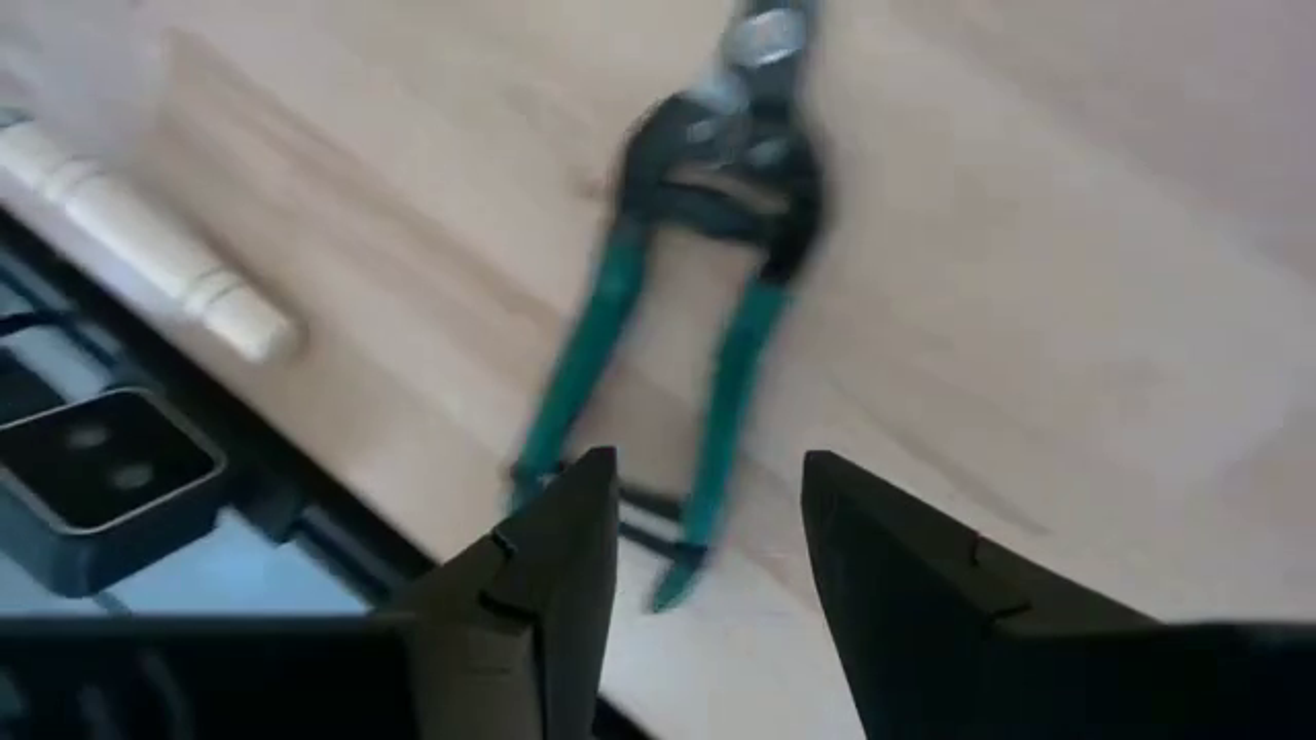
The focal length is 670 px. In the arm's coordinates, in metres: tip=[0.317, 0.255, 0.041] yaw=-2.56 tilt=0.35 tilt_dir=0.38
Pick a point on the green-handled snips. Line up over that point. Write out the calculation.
Green-handled snips: pixel (743, 366)
Where the gripper would land: (773, 388)
Offset right in the image ≈ -0.004 m
Offset up in the image ≈ 0.008 m
Image right, in the arm's axes = (cos(yaw), sin(yaw)) = (cos(-2.56), sin(-2.56)) = (-0.836, -0.549)
Image up, in the arm's axes = (-sin(yaw), cos(yaw)) = (0.549, -0.836)
Move = offset right · image right + offset up · image up = -0.004 · (-0.836, -0.549) + 0.008 · (0.549, -0.836) = (0.008, -0.004) m
Goal = tip + move = (0.317, 0.255) + (0.008, -0.004) = (0.325, 0.251) m
Length of the move = √(0.008² + (-0.004)²) = 0.009 m
Lined up before the move (within 0.02 m)? 0.009 < 0.02, so yes
